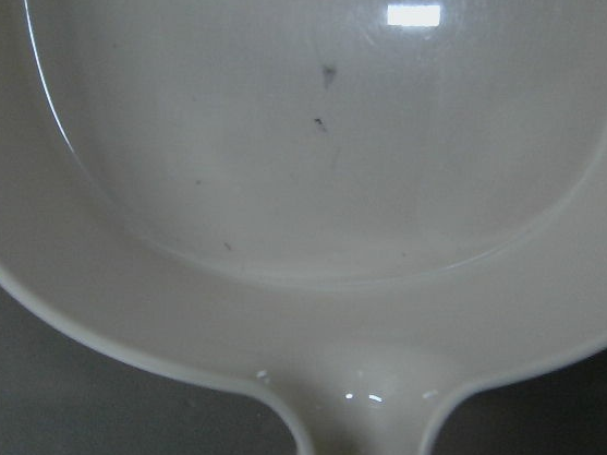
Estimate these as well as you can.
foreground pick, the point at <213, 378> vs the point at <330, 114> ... point at <213, 378>
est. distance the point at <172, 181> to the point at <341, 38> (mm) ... 74
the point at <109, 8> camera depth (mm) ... 169
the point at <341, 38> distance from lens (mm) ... 169
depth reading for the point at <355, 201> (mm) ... 176
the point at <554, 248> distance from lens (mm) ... 162
